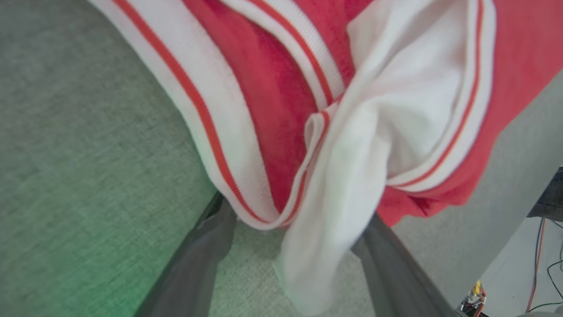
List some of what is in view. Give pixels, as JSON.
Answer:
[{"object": "garment", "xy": [269, 90]}]

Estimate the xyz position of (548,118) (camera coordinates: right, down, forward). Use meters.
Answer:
(0.254, -0.037, 0.212)

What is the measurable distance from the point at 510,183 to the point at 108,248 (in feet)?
0.946

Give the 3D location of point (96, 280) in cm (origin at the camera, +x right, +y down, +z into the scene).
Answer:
(-6.9, 4.6, 9.2)

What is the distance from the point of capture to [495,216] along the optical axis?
20.3 cm

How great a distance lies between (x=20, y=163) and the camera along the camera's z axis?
3.18 inches

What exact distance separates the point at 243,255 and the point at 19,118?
3.77 inches

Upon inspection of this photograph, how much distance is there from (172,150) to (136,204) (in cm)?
2.4

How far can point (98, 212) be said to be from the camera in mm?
90

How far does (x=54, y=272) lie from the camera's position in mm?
88

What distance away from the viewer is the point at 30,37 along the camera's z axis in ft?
0.255

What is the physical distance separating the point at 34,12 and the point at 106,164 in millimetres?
56

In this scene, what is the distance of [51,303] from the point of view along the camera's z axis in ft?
0.290

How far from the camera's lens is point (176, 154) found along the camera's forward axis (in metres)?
0.096

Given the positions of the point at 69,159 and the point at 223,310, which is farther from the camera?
the point at 223,310

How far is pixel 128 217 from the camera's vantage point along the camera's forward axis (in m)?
0.093

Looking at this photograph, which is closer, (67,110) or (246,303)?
(67,110)

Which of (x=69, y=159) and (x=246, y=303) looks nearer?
(x=69, y=159)
